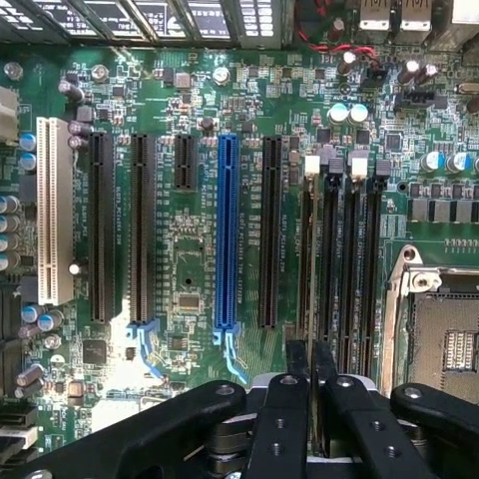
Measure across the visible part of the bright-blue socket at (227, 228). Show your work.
Real size ≈ 9.0 cm
Edge pixels: (225, 330), (229, 134)
Apparent size = √((229 − 225)² + (330 − 134)²) = 196 px
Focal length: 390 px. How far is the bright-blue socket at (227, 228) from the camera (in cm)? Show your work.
Depth = focal length × real size ÷ apparent size = 390 × 9.0 ÷ 196 = 17.9 cm
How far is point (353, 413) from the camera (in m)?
0.092
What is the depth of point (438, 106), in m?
0.184
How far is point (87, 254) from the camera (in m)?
0.191
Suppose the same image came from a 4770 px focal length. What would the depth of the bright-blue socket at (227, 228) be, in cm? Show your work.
Depth = focal length × real size ÷ apparent size = 4770 × 9.0 ÷ 196 = 219.0 cm
